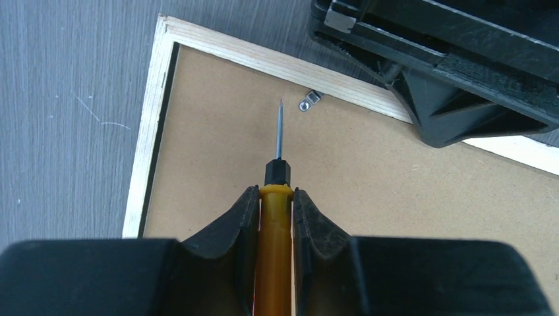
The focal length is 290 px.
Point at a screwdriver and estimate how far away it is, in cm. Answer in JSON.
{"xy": [272, 294], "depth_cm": 10.5}
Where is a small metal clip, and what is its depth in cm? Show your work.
Pixel: (313, 97)
Edge pixels: (300, 110), (318, 91)
Apparent size = sqrt((318 - 300)^2 + (110 - 91)^2) = 26 px
Actual size: about 1.7 cm
Distance = focal length * actual size / apparent size = 290 * 1.7 / 26 = 19.0 cm
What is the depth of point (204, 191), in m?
0.231
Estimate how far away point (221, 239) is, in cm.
8.0
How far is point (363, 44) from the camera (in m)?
0.102
